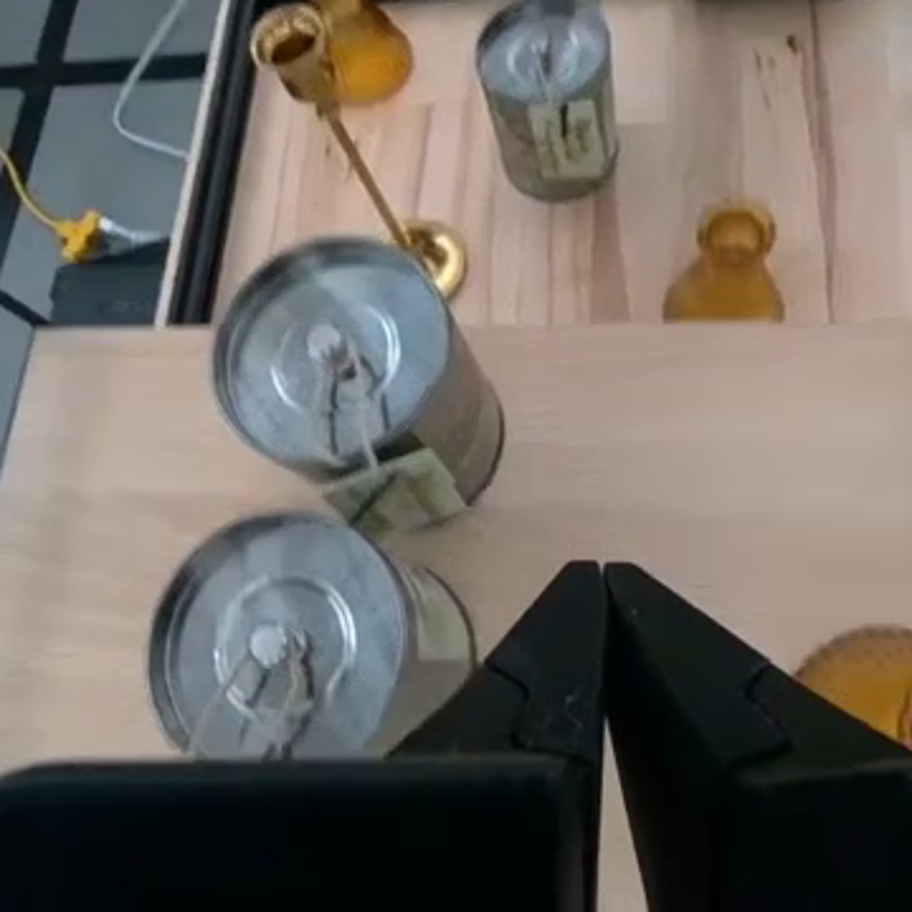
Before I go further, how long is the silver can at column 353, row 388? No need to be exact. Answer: 0.10 meters.
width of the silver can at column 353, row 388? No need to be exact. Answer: 0.07 meters.
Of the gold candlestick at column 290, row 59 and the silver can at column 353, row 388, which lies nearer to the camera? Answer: The silver can.
